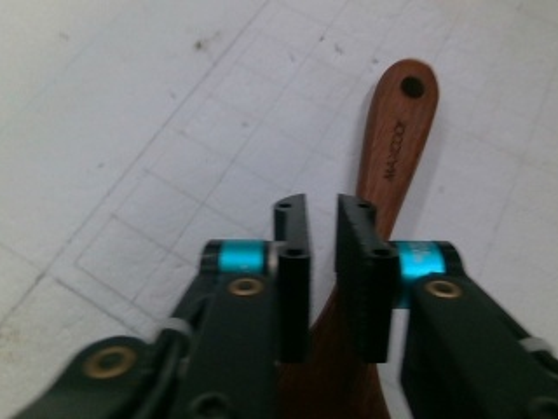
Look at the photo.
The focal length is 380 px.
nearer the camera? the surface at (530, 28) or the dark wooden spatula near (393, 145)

the dark wooden spatula near (393, 145)

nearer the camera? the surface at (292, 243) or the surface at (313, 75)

the surface at (292, 243)

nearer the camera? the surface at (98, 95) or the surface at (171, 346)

the surface at (171, 346)

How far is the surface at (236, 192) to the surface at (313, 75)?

approximately 0.061m

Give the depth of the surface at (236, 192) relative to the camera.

approximately 0.137m

